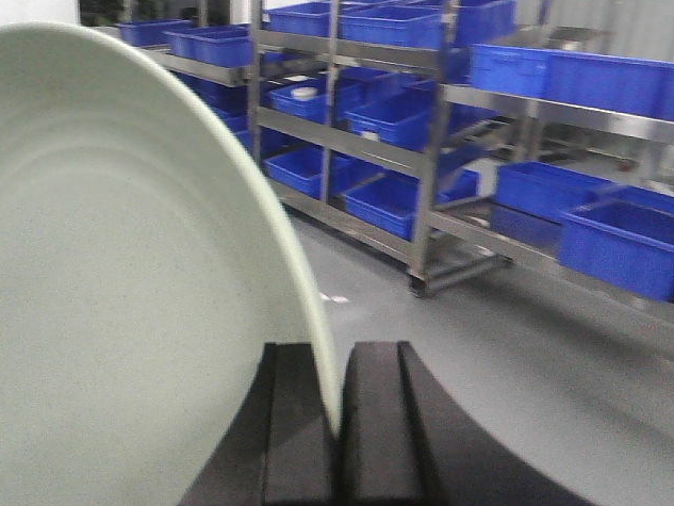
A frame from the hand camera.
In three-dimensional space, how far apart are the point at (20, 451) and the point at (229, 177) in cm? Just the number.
11.7
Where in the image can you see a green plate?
(126, 296)
